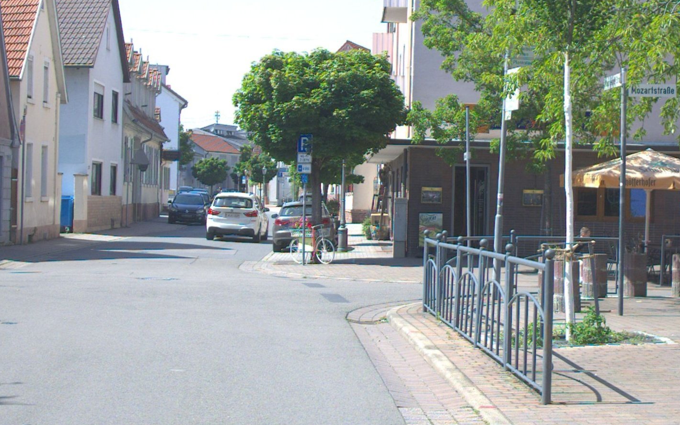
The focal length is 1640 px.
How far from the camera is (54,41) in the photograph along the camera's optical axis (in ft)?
157

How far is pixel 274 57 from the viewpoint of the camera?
3848 cm

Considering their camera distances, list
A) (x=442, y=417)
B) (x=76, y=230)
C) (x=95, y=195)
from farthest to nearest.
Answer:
(x=95, y=195), (x=76, y=230), (x=442, y=417)

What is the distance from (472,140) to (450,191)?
58.9 inches

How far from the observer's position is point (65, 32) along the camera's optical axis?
4935 cm

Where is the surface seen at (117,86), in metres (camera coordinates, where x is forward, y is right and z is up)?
(60.68, -8.24, 4.65)

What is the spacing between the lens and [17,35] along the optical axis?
42628mm

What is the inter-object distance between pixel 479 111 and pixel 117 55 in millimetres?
28675

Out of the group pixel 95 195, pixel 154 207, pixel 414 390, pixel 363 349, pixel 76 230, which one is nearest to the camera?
pixel 414 390

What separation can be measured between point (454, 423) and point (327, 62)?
2837 centimetres

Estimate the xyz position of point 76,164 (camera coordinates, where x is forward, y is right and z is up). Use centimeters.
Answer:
(5778, -927, 168)

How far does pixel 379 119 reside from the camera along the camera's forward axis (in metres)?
37.5

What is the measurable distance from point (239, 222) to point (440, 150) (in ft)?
46.5

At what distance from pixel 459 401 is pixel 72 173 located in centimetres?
4038

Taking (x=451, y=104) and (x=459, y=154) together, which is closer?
(x=459, y=154)

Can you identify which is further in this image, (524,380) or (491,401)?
(524,380)

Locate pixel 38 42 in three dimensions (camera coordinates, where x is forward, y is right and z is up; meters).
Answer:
(45.75, -8.42, 4.71)

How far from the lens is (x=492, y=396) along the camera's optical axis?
11687 millimetres

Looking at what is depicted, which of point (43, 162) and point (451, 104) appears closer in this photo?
point (451, 104)

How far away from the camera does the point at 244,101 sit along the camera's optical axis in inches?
1533

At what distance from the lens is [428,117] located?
35.6m

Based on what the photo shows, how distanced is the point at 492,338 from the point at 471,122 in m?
20.2

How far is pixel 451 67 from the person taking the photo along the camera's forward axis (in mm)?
40734
